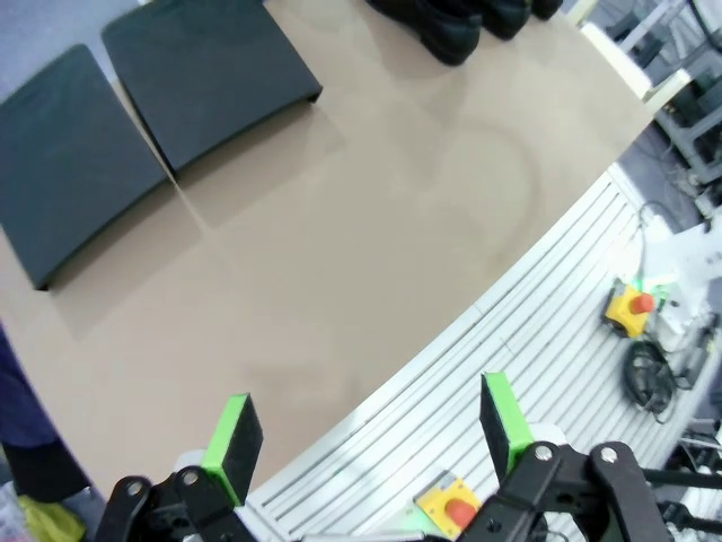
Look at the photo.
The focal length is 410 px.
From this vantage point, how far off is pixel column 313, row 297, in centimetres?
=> 49.0 centimetres.
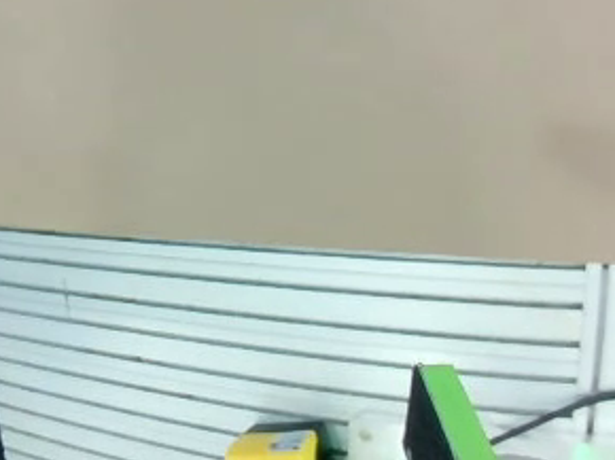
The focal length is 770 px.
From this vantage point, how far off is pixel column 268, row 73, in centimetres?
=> 44.1 centimetres.
